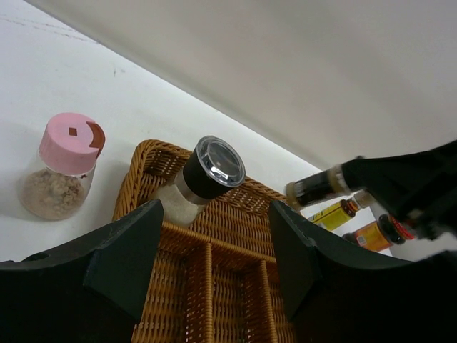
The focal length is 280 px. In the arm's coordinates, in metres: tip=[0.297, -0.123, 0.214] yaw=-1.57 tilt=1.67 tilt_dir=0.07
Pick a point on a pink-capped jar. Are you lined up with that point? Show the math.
Pink-capped jar: pixel (56, 182)
Spot straight below the gripper: (93, 316)
Gap right in the image ≈ -0.081 m
Gap up in the image ≈ 0.082 m
Image right, in the arm's axes = (cos(yaw), sin(yaw)) = (cos(-1.57), sin(-1.57)) = (0.001, -1.000)
Image up, in the arm's axes = (-sin(yaw), cos(yaw)) = (1.000, 0.001)
Move = gap right × image right + gap up × image up = -0.081 × (0.001, -1.000) + 0.082 × (1.000, 0.001) = (0.082, 0.081) m
Target = tip + move = (0.297, -0.123) + (0.082, 0.081) = (0.379, -0.042) m
Length of the move = √(0.082² + 0.081²) = 0.115 m
Lined up (within 0.02 m)? 0.115 ≥ 0.02, so no
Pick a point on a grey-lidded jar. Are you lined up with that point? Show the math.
Grey-lidded jar: pixel (213, 171)
Spot straight below the gripper: (93, 316)
Gap right in the image ≈ 0.037 m
Gap up in the image ≈ 0.103 m
Image right, in the arm's axes = (cos(yaw), sin(yaw)) = (cos(-1.57), sin(-1.57)) = (0.001, -1.000)
Image up, in the arm's axes = (-sin(yaw), cos(yaw)) = (1.000, 0.001)
Move = gap right × image right + gap up × image up = 0.037 × (0.001, -1.000) + 0.103 × (1.000, 0.001) = (0.103, -0.037) m
Target = tip + move = (0.297, -0.123) + (0.103, -0.037) = (0.400, -0.160) m
Length of the move = √(0.103² + (-0.037)²) = 0.109 m
Lined up (within 0.02 m)? 0.109 ≥ 0.02, so no
